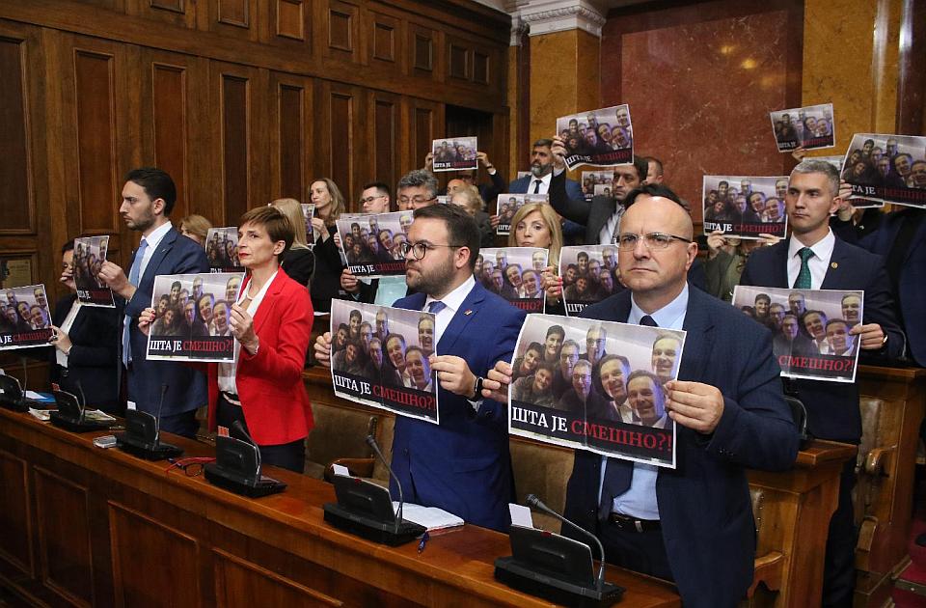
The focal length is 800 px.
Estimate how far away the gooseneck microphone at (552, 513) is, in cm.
169.1
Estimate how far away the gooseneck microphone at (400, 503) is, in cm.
198.0
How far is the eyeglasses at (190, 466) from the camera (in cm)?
263.5
